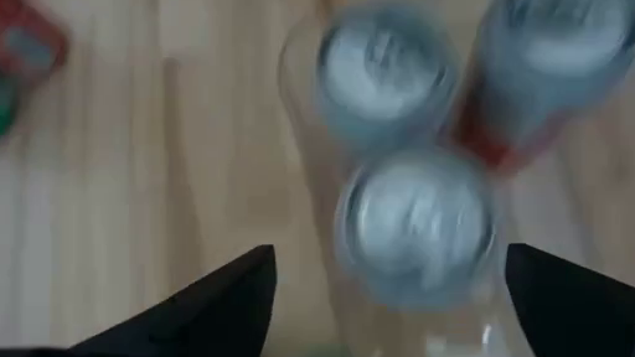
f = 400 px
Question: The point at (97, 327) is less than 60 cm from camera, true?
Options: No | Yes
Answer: Yes

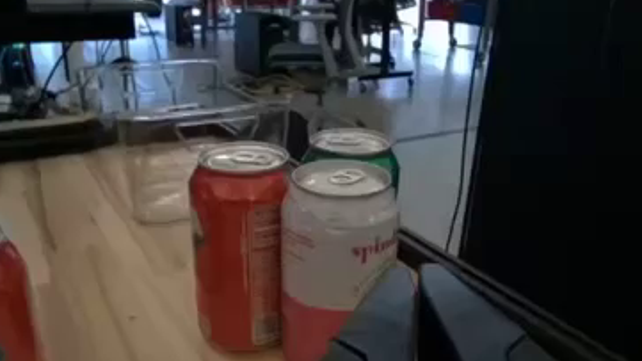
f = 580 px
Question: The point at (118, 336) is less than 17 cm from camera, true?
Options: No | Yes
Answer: No

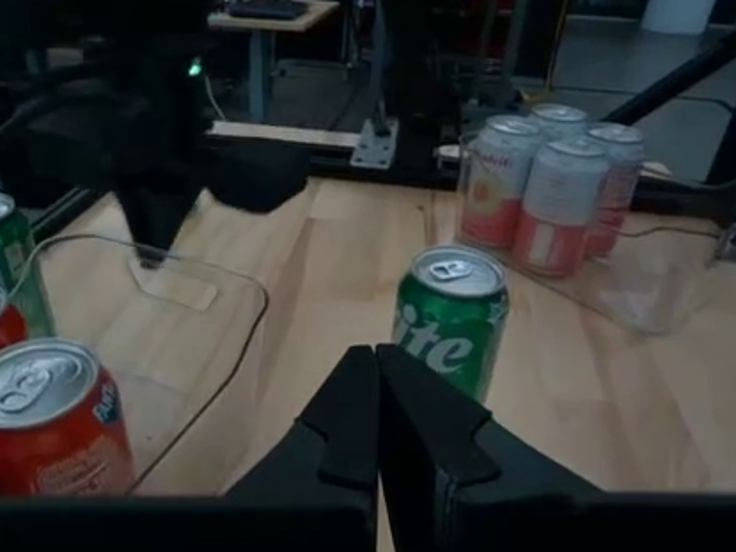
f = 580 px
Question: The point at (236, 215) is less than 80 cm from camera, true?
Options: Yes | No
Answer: Yes

